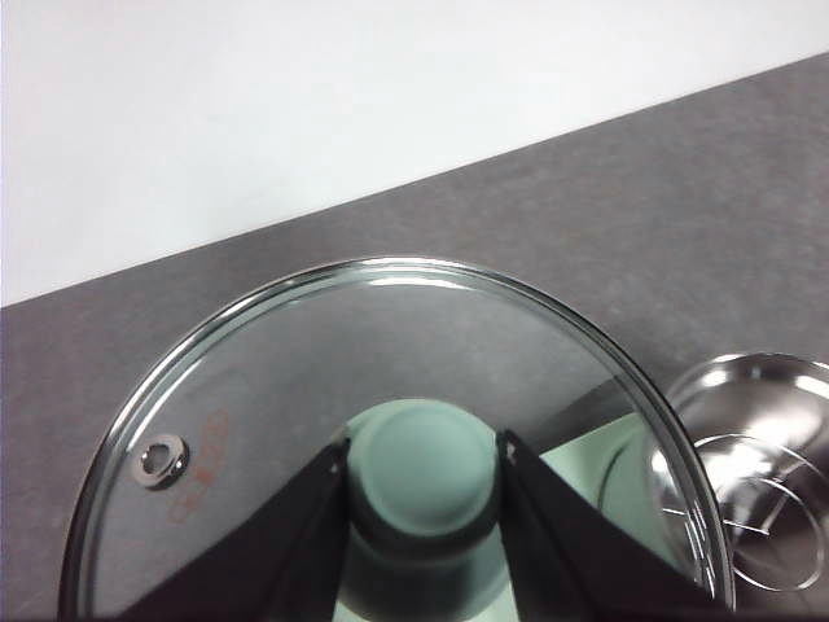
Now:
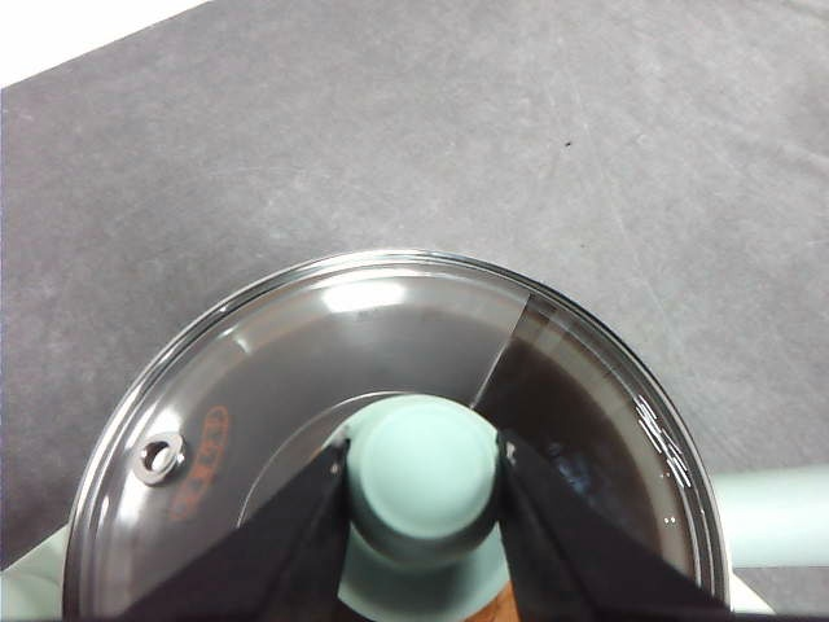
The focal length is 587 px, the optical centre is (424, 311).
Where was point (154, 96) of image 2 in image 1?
[532, 197]
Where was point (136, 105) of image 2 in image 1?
[520, 201]
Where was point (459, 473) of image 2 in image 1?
moved
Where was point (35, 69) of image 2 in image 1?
[455, 164]
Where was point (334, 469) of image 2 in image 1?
on the gripper
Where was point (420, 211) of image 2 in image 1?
[722, 316]
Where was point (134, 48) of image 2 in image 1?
[517, 160]
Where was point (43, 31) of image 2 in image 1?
[471, 143]
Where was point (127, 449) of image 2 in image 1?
moved
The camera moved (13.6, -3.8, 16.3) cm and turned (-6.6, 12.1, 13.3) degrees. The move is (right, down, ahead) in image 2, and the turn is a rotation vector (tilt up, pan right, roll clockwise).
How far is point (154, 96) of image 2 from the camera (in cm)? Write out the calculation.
Same point in image 1: (532, 197)
Lens distortion: small
With the camera's turn undone = (532, 197) rotated by (6.6, -12.1, -13.3) degrees = (372, 119)
Disparity in x = 372 - 154 = 218 px
Pixels from centre = 372 - 424 = -52 px
Depth = (focal length · move right - pixels from centre · move ahead) / disparity = (587 · 13.6 - (-52) · 16.3) / 218 = (7983.2 - (-847.6)) / 218 = 8830.8 / 218 = 40.5 cm
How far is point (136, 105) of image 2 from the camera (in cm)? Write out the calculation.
Same point in image 1: (520, 201)
Lens distortion: small
With the camera's turn undone = (520, 201) rotated by (6.6, -12.1, -13.3) degrees = (361, 125)
Disparity in x = 361 - 136 = 225 px
Pixels from centre = 361 - 424 = -63 px
Depth = (focal length · move right - pixels from centre · move ahead) / disparity = (587 · 13.6 - (-63) · 16.3) / 225 = (7983.2 - (-1026.9)) / 225 = 9010.1 / 225 = 40.0 cm
